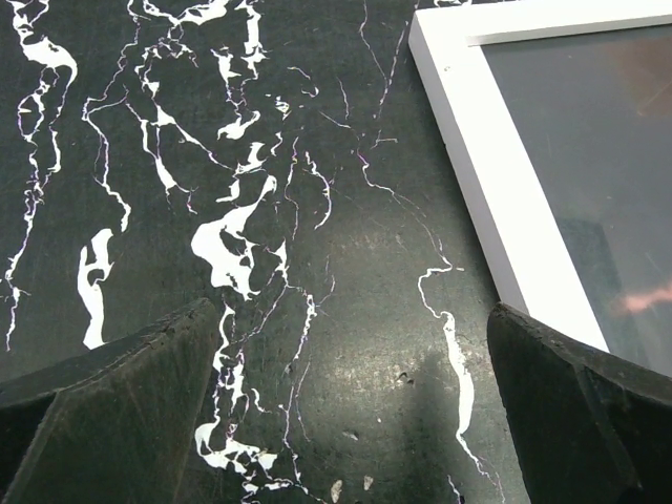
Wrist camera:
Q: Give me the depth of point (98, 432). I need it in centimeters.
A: 8.4 cm
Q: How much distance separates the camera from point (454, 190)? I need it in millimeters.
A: 213 mm
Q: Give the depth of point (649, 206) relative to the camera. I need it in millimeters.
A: 204 mm
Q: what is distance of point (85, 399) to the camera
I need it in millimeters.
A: 80 mm
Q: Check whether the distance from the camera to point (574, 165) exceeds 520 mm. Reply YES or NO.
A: NO
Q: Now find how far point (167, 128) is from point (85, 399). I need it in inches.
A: 6.6 in
